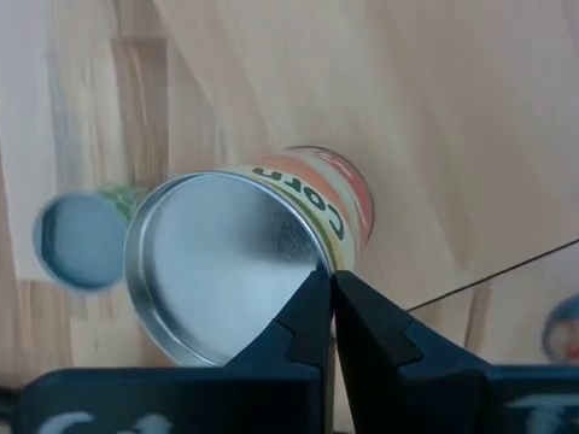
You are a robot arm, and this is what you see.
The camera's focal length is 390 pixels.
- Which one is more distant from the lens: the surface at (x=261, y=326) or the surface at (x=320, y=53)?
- The surface at (x=320, y=53)
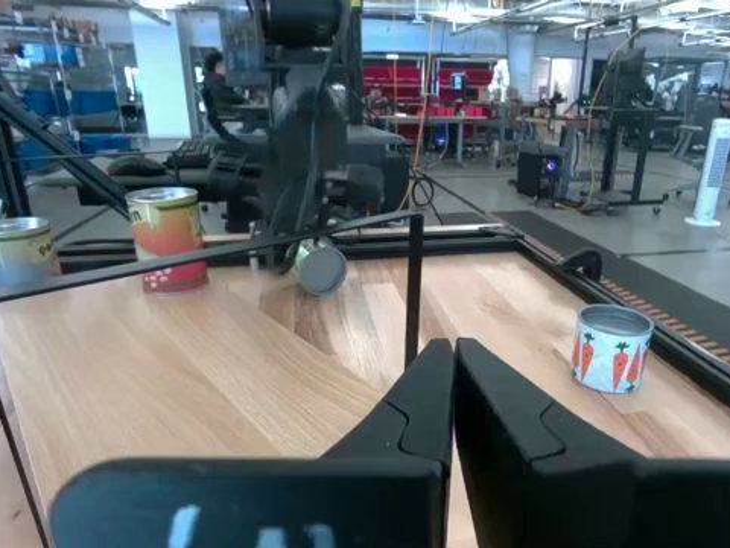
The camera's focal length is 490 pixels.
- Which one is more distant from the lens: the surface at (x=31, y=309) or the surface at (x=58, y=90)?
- The surface at (x=58, y=90)
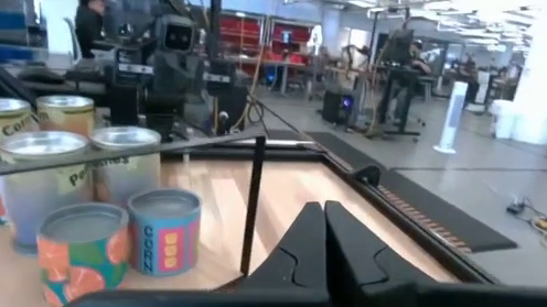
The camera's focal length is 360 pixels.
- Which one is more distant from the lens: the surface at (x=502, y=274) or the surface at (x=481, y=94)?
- The surface at (x=481, y=94)
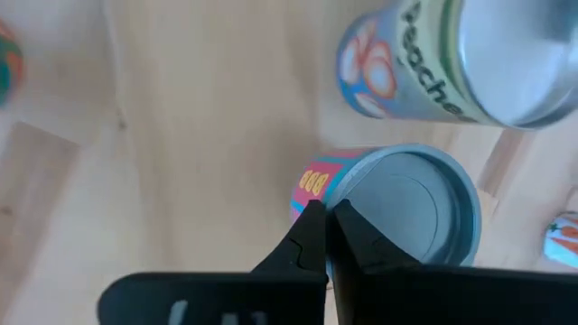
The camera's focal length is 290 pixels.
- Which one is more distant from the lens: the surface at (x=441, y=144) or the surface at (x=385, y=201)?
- The surface at (x=441, y=144)
